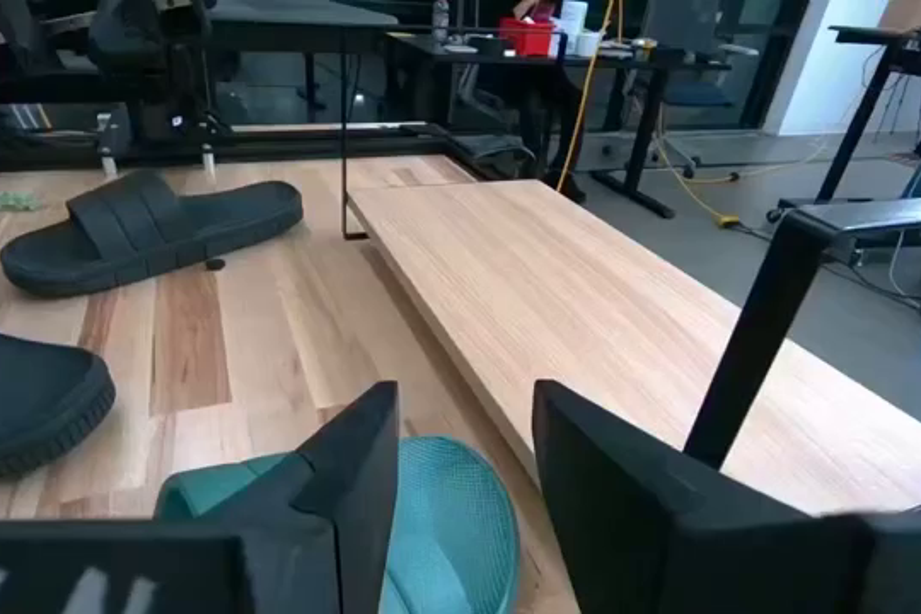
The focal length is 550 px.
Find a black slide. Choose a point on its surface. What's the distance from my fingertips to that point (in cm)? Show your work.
Where the fingertips would meet: at (472, 402), depth ~ 10.9 cm
Black slide: at (135, 232), depth ~ 40.7 cm
Ahead = object depth - fingertip depth = 40.7 - 10.9 = 29.8 cm
Right of the fingertips ~ -22.1 cm
Down from the fingertips ~ -7.4 cm
Straight-line distance = sqrt(ahead**2 + right**2 + down**2) = sqrt(29.8**2 + (-22.1)**2 + (-7.4)**2) = 37.8 cm
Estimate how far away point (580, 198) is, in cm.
333.4
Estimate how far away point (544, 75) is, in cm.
280.3
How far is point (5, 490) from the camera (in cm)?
25.3
